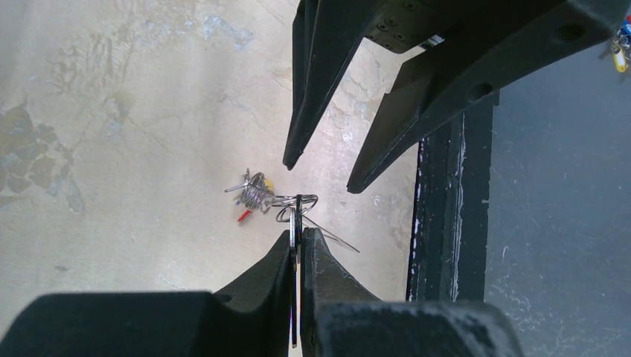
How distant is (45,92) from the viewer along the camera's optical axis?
0.308m

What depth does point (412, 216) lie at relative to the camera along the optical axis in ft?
1.355

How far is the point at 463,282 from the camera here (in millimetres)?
415

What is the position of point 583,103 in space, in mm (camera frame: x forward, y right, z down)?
(518, 432, -128)

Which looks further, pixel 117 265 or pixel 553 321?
pixel 553 321

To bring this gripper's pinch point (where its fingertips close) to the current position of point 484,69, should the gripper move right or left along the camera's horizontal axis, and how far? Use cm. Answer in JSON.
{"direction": "right", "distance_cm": 6.5}

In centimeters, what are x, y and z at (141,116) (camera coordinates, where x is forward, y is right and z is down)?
(33.1, -18.7, -6.8)

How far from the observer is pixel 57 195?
0.301 m

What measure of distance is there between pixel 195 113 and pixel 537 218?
487mm

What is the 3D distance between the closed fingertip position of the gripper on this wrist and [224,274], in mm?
224

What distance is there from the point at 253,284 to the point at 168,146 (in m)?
0.298

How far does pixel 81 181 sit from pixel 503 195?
0.514 metres

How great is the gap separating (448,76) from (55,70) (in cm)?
37.3

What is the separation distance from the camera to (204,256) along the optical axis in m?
0.334

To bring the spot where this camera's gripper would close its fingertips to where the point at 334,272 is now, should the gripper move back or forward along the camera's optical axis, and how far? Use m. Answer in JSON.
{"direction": "back", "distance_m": 0.055}

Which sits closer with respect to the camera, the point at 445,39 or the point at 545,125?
the point at 445,39

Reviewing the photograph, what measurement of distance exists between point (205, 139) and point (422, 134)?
272mm

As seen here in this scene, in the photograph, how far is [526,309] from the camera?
0.440m

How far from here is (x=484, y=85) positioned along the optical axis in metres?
0.117

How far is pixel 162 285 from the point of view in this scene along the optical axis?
0.319 meters

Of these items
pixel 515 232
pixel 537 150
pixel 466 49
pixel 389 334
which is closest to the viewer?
pixel 389 334

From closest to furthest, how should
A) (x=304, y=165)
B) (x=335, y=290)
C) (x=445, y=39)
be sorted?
1. (x=335, y=290)
2. (x=445, y=39)
3. (x=304, y=165)

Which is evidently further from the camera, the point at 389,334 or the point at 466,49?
the point at 466,49

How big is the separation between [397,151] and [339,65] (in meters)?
0.048

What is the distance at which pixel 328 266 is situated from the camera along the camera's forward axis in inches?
3.87

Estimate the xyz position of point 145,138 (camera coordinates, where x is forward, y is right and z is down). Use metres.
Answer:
(0.330, -0.182, -0.044)

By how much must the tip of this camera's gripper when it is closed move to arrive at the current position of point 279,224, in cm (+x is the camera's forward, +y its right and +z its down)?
(21.3, -3.8, 2.4)
